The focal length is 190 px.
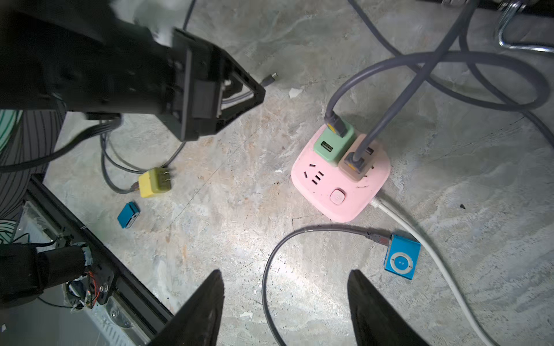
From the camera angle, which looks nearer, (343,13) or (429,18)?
(429,18)

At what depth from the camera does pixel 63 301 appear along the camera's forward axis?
408 millimetres

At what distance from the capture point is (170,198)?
0.346 metres

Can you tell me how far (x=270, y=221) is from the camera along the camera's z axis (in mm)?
284

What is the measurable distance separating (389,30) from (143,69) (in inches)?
11.26

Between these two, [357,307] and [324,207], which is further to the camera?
[324,207]

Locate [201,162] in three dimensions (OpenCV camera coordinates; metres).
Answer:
(-0.137, -0.014, 0.331)

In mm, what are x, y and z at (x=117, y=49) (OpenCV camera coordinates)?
(-97, -67, 114)

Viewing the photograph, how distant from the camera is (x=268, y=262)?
0.279 metres

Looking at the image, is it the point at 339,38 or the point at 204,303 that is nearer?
the point at 204,303

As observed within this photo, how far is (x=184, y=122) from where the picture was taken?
14.0 centimetres

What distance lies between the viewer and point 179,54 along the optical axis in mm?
131

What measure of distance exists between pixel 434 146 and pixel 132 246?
1.657 feet

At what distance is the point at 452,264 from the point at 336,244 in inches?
4.87

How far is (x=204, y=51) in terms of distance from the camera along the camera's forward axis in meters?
0.127

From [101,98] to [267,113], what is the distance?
20.7 cm

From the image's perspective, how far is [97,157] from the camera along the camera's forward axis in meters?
0.424
